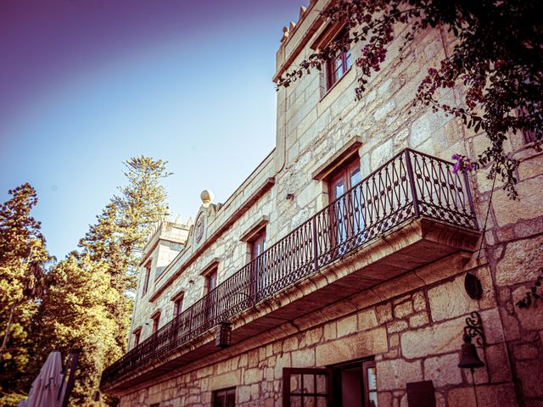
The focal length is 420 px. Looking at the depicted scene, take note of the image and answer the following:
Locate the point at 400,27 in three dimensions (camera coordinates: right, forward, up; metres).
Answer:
(1.94, 6.34, 2.66)

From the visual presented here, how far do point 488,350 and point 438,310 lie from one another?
65cm

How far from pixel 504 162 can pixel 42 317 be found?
18.3 metres

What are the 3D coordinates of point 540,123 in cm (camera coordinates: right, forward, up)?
(219, 340, 65)

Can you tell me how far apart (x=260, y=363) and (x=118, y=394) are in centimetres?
1241

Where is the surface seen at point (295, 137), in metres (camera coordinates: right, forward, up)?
(0.50, 8.64, 1.36)

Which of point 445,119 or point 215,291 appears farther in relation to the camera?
point 215,291

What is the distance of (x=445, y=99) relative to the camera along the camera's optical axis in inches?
201

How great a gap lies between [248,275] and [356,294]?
2.74 meters

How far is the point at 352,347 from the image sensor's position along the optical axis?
5.25m

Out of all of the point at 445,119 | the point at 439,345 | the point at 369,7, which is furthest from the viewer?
the point at 445,119

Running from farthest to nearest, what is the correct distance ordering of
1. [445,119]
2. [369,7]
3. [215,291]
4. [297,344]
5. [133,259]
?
[133,259] > [215,291] > [297,344] > [445,119] > [369,7]

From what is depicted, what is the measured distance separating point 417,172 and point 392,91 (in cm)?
167

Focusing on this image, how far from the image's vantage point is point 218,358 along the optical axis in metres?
8.70

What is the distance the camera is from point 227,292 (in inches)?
317

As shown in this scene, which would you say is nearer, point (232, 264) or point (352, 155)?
point (352, 155)

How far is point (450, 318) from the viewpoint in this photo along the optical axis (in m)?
4.18

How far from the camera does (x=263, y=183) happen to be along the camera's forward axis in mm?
9055

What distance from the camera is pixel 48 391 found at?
8133mm

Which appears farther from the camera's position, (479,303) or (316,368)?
(316,368)

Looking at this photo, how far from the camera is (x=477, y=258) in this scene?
13.5ft

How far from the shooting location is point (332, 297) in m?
5.43

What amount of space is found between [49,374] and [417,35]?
29.6 ft
